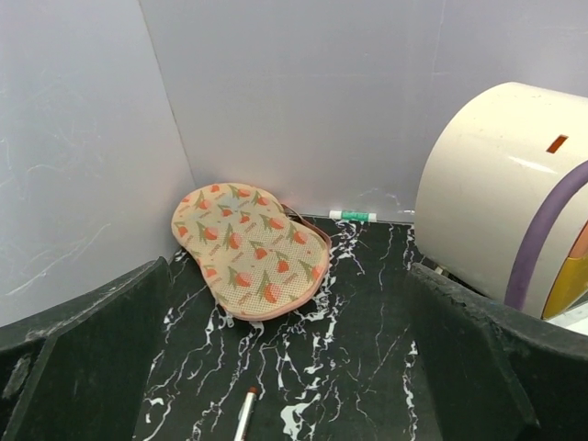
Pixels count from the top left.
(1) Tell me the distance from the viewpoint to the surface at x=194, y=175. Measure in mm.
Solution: 747 mm
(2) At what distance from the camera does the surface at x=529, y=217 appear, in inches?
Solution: 14 in
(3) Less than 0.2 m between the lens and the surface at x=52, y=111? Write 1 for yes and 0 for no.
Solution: 0
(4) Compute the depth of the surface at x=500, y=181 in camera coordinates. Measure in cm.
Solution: 38 cm
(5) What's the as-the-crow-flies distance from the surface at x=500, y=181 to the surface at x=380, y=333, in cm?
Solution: 23 cm
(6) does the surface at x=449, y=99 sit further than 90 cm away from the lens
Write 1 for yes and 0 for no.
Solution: 0
